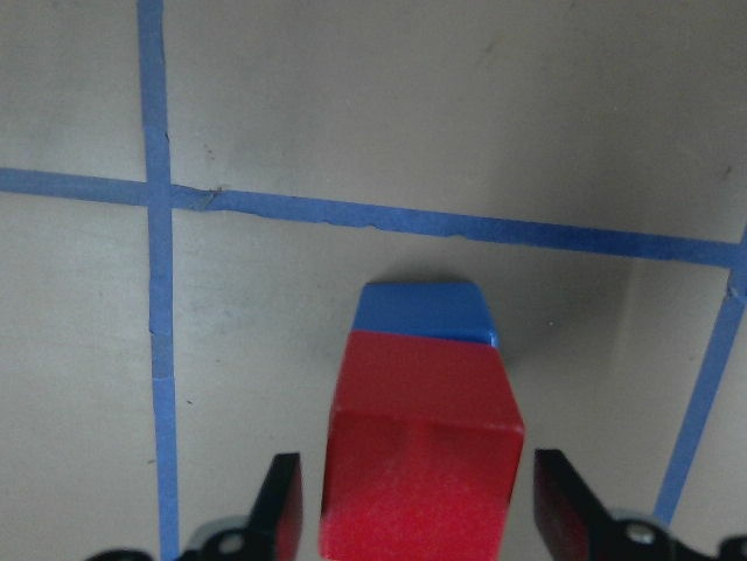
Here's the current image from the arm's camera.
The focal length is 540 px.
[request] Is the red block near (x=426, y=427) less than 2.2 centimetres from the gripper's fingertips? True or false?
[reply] False.
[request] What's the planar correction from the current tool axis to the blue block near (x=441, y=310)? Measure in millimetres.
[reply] The gripper should go 12 millimetres to the right and 43 millimetres up.
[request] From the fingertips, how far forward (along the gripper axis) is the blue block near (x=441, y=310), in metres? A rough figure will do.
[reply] About 0.04 metres, forward only.
